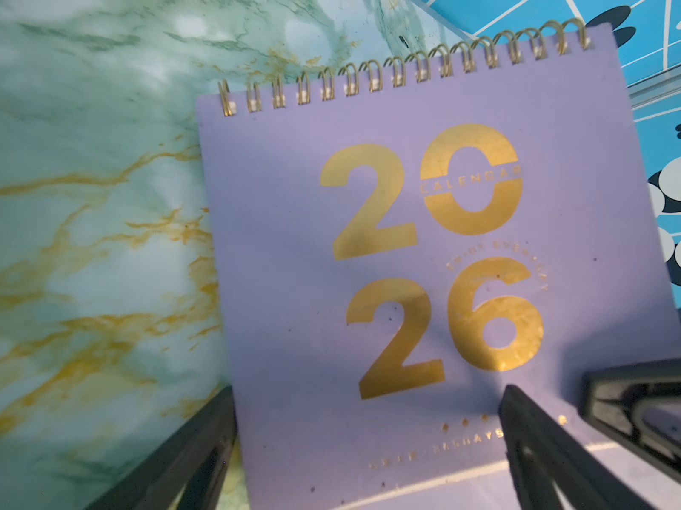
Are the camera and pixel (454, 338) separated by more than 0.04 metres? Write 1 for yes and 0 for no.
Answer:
1
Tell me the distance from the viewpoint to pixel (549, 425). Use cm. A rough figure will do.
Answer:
Estimated at 7 centimetres.
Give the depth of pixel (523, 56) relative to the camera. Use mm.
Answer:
It's about 93 millimetres away.
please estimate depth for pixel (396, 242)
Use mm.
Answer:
Maybe 98 millimetres.
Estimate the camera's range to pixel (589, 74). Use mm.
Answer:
Around 91 millimetres.
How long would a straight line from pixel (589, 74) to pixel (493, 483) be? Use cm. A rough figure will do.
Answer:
About 14 centimetres apart.
